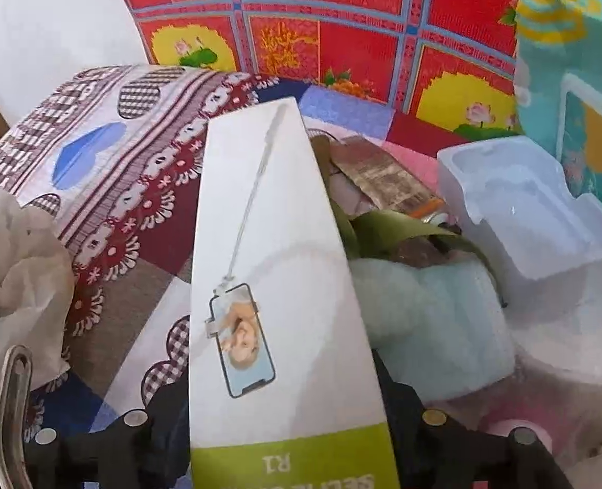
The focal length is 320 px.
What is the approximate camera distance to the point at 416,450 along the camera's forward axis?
0.06 meters

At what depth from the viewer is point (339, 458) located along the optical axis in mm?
61

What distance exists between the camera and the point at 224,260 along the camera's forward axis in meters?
0.11

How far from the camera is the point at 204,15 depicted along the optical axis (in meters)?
0.25

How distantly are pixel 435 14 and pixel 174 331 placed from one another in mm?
263

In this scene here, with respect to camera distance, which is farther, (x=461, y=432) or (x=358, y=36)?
(x=358, y=36)

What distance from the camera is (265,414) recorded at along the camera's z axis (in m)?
0.07

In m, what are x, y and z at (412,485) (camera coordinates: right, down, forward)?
(0.027, 0.055, 0.057)

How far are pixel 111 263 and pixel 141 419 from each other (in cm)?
12.4

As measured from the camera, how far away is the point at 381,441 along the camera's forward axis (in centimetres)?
6.2

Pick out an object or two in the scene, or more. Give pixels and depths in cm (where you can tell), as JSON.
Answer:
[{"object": "white foam tray", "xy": [527, 215], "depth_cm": 16.8}, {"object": "pale blue roll", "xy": [449, 325]}, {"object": "teal packet", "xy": [601, 94]}, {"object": "long white selfie stick box", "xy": [276, 288], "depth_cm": 9.5}]

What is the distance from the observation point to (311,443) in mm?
65

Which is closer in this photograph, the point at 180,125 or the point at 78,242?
the point at 78,242

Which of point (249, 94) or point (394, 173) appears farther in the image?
point (249, 94)

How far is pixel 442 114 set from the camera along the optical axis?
23.9 cm

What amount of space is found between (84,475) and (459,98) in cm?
30.5

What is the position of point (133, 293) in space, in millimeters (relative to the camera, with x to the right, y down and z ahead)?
(-89, 25, 154)

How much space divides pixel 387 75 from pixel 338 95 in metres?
0.05
